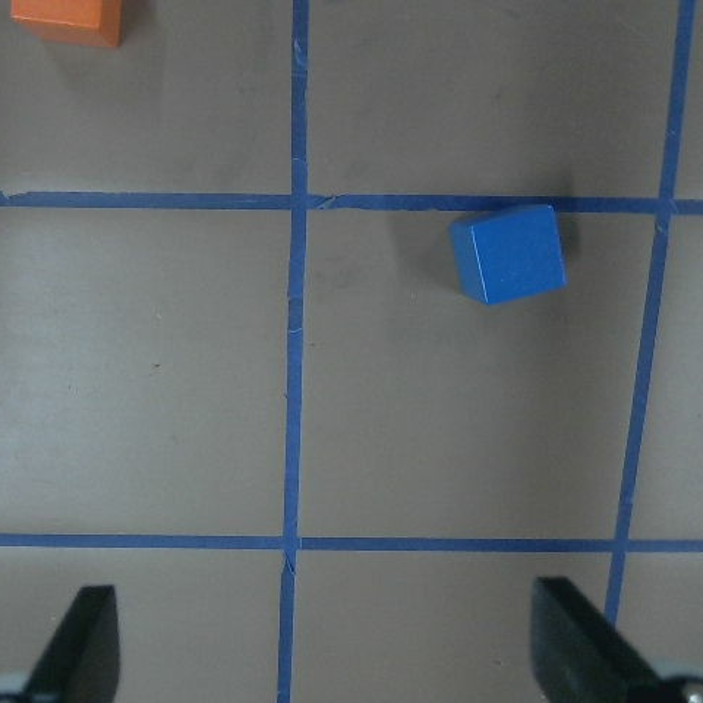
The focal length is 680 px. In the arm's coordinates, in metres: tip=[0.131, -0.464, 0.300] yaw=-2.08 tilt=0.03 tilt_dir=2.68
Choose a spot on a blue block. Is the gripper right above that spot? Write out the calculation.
Blue block: at (508, 255)
Spot straight below the gripper: (287, 373)
Error right in the picture ≈ 0.129 m
Error up in the picture ≈ 0.077 m
Picture right, in the arm's axes = (cos(yaw), sin(yaw)) = (cos(-2.08), sin(-2.08)) = (-0.487, -0.873)
Picture up, in the arm's axes = (-sin(yaw), cos(yaw)) = (0.873, -0.487)
Move = error right × picture right + error up × picture up = 0.129 × (-0.487, -0.873) + 0.077 × (0.873, -0.487) = (0.004, -0.150) m
Target = tip + move = (0.131, -0.464) + (0.004, -0.150) = (0.135, -0.614) m
Distance to move = √(0.004² + (-0.150)²) = 0.150 m
Lined up (within 0.02 m)? 0.150 ≥ 0.02, so no
